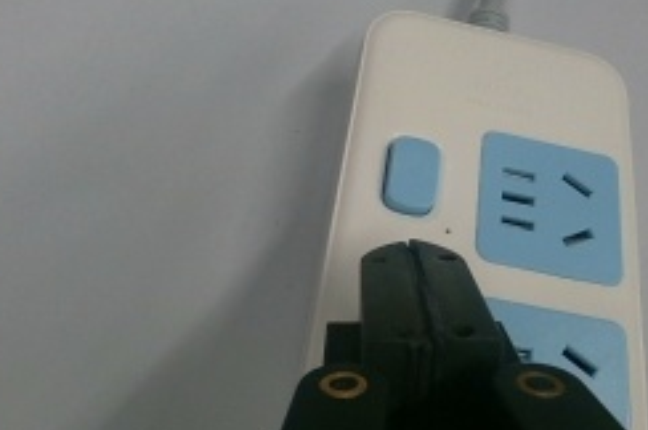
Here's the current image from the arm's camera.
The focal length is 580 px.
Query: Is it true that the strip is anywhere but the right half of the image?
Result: no
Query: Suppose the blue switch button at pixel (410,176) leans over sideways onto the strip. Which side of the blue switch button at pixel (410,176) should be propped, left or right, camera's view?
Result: right
